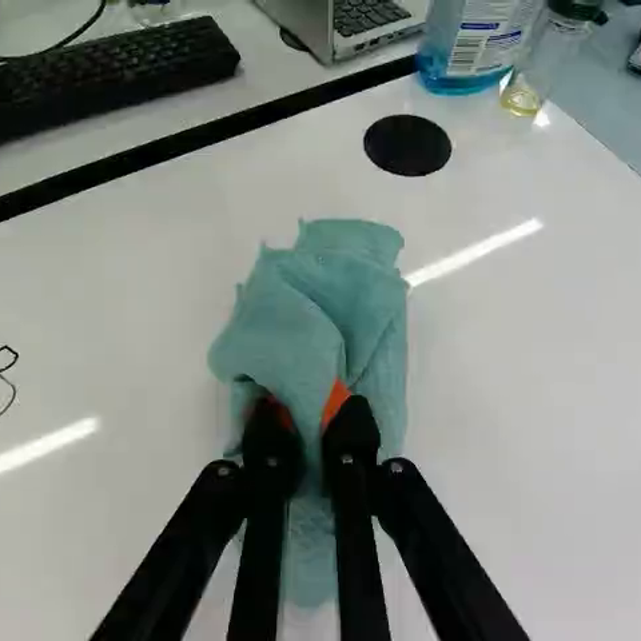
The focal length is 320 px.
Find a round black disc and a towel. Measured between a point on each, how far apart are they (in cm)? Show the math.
Round black disc: pixel (406, 146), depth ≈ 33.3 cm
Towel: pixel (317, 319), depth ≈ 14.8 cm
Offset in the image plane ≈ 21.2 cm
Depth offset = 33.3 - 14.8 = 18.5 cm
Total distance = √(offset in the image plane² + depth offset²) = √(21.2² + 18.5²) = 28.1 cm
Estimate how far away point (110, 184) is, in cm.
31.6
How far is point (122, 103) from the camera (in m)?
0.348
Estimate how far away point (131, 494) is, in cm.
21.2
